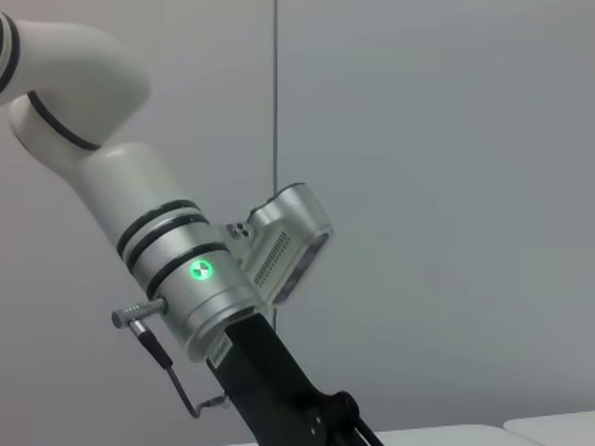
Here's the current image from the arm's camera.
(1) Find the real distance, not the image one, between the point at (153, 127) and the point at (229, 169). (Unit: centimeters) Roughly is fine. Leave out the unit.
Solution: 10
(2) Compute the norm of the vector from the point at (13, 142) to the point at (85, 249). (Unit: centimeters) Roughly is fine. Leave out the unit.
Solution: 15
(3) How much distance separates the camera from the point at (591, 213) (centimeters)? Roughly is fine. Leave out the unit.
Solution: 100
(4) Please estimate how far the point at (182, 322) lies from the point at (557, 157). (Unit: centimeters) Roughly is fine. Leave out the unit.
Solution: 61
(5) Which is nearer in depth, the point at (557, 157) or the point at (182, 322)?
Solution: point at (182, 322)
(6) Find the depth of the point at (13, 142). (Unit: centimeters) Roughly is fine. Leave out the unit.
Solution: 105
